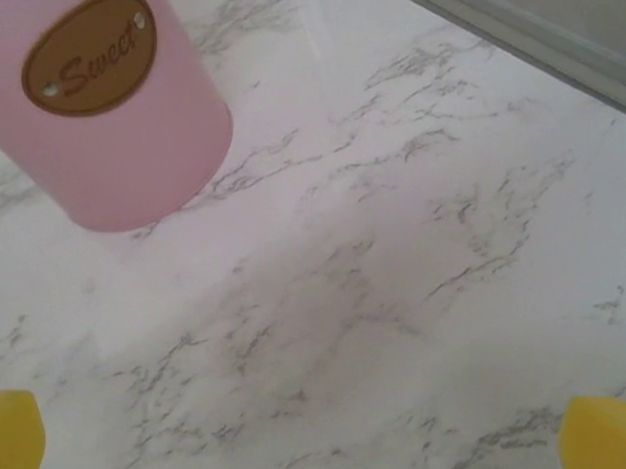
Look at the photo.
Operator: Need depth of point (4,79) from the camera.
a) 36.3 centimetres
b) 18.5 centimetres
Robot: b
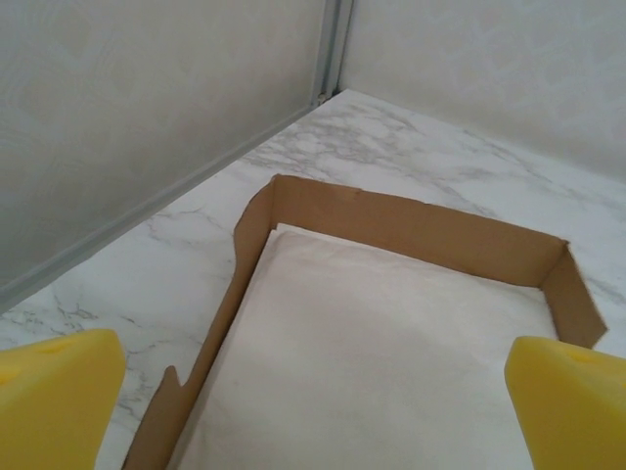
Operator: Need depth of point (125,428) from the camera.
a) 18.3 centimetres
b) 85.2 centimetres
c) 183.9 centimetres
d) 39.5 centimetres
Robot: a
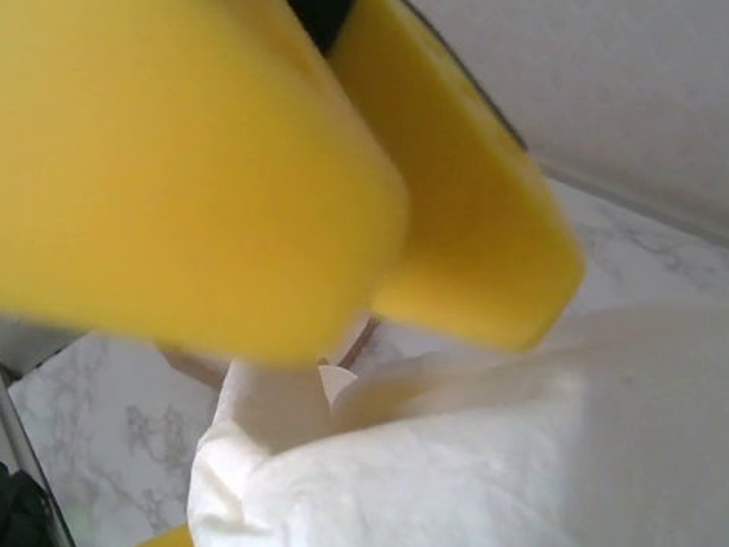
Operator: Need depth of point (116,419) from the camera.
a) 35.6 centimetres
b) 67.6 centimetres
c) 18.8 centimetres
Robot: b
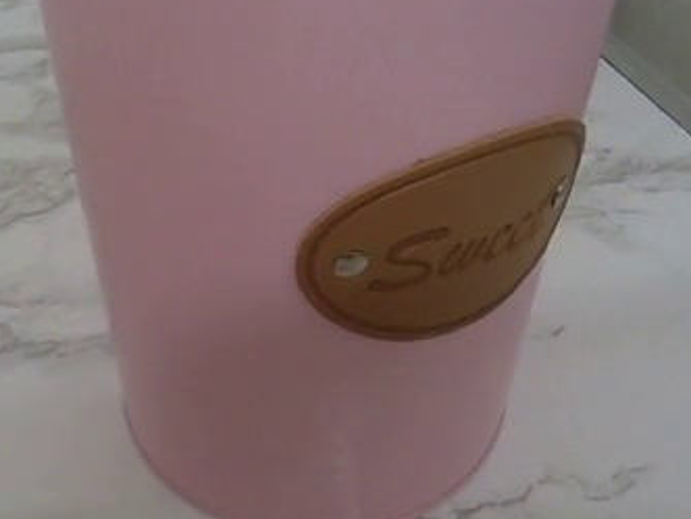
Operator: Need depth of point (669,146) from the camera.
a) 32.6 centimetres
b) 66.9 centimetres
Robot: a
